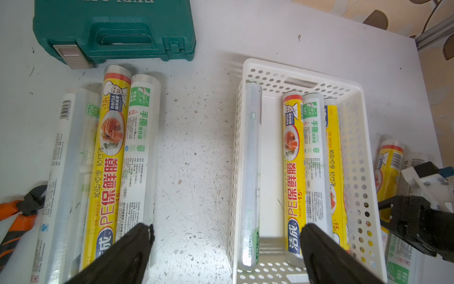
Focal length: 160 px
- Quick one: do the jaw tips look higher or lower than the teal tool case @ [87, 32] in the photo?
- Lower
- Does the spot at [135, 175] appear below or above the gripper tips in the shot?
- Above
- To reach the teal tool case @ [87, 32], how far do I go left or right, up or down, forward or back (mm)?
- Left by 224 millimeters, up by 121 millimeters, forward by 241 millimeters
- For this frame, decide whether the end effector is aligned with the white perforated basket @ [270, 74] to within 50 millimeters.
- No
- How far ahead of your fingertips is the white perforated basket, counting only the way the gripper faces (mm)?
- 254 millimeters
